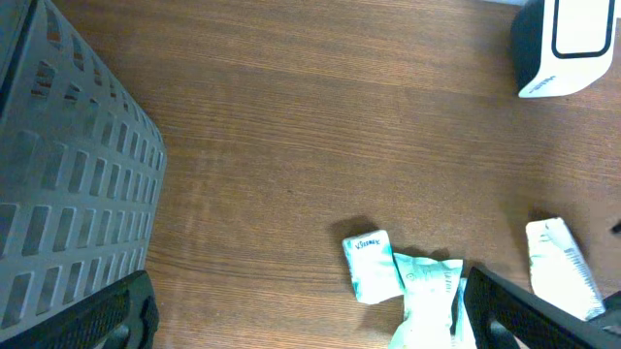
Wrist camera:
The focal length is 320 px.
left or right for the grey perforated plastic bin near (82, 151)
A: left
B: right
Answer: A
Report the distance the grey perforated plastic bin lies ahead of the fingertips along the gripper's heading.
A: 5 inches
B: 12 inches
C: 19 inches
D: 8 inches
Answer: A
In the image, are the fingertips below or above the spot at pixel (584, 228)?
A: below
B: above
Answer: A
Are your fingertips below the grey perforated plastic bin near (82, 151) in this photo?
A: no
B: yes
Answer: B
